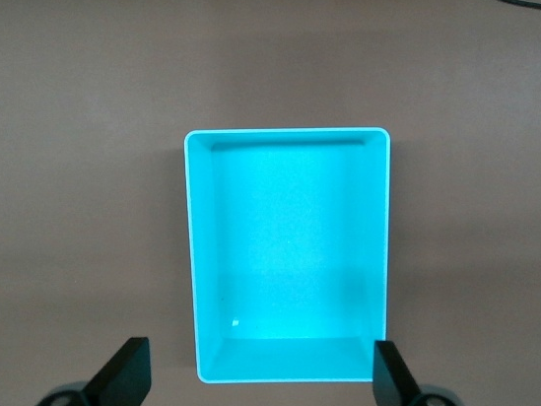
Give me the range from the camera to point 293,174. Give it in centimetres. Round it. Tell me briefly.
Estimated at 53 cm.

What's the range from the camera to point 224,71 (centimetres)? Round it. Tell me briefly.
53 cm or so.

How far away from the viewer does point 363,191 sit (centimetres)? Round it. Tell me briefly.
Approximately 53 cm.

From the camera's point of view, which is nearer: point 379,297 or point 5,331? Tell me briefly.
Point 379,297, by the look of it.

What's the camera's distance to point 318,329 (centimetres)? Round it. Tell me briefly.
55 cm or so.

